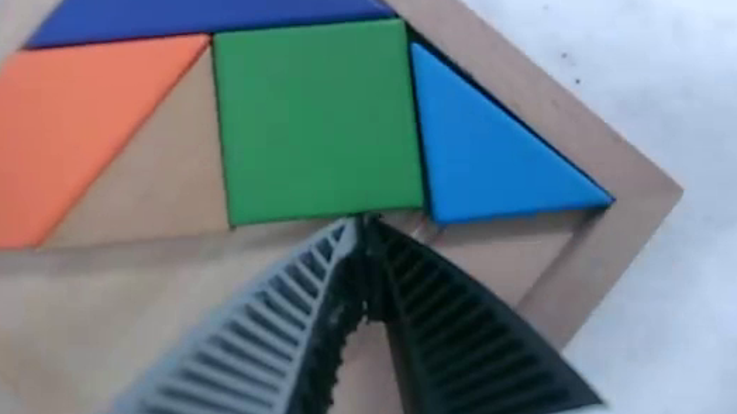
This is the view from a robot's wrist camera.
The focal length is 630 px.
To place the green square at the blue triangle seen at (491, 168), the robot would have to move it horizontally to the right in the image.
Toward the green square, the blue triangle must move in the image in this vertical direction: up.
